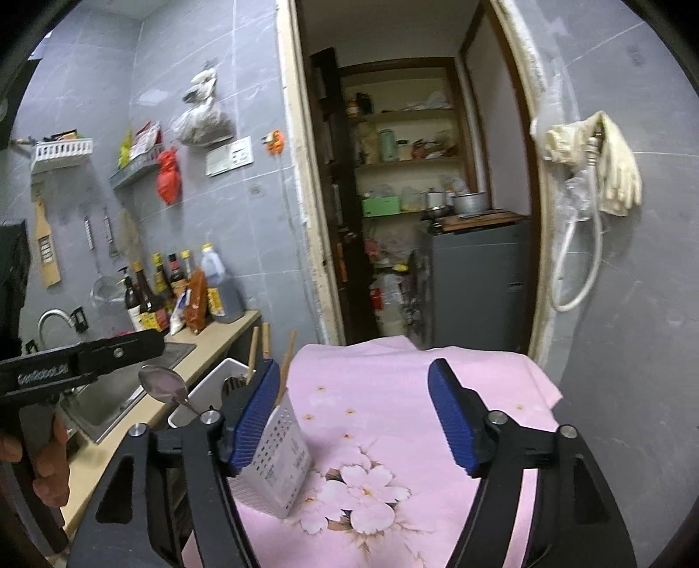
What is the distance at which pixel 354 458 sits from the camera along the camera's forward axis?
313 millimetres

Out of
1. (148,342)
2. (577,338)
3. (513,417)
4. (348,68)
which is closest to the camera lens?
(148,342)

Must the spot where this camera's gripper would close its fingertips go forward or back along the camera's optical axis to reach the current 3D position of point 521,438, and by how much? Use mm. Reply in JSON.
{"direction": "back", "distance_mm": 65}

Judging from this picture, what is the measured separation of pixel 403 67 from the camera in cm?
139.6

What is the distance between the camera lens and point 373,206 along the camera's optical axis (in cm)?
178.1

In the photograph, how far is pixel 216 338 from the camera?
2.271 ft

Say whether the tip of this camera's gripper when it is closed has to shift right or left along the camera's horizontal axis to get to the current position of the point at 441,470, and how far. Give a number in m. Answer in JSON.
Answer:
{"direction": "right", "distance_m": 0.112}

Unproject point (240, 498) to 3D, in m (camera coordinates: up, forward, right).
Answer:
(-0.248, 0.236, -0.135)

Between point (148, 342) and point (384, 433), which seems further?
point (384, 433)

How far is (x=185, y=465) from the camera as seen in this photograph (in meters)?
0.053

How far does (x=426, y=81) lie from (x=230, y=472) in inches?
90.45

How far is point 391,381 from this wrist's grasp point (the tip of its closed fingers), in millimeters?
341

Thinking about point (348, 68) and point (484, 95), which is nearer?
point (484, 95)

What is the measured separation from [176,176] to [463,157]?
1.775 metres

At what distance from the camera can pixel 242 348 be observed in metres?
0.914

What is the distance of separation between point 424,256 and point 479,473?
124.2cm

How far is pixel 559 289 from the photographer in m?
0.634

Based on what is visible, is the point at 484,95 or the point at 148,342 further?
the point at 484,95

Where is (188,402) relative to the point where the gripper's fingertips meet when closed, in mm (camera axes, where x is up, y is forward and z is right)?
(-70, 85, -162)

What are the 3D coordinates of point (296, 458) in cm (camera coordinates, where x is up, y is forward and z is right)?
(-19.6, 27.5, -6.6)

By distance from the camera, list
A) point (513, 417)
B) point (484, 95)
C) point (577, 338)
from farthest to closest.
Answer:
point (484, 95), point (577, 338), point (513, 417)

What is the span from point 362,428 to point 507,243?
0.993 m

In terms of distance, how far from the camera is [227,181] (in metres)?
0.709

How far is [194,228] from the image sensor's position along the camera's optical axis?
2.581ft

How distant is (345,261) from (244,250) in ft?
2.712

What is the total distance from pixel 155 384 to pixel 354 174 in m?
1.525

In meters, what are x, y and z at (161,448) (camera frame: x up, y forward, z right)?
(-0.051, 0.061, -0.062)
